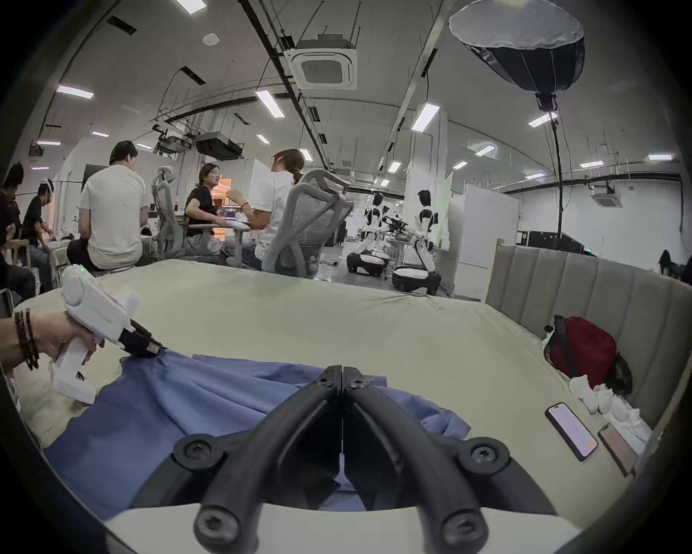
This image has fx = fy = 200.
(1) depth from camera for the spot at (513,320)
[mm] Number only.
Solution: 719
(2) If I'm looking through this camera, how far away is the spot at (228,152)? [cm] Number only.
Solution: 524.1
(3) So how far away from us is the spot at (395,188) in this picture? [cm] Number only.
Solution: 727.7
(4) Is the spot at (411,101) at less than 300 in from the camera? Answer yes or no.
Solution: yes
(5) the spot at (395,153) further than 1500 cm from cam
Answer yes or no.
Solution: no
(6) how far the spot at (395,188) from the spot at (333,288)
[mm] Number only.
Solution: 7485
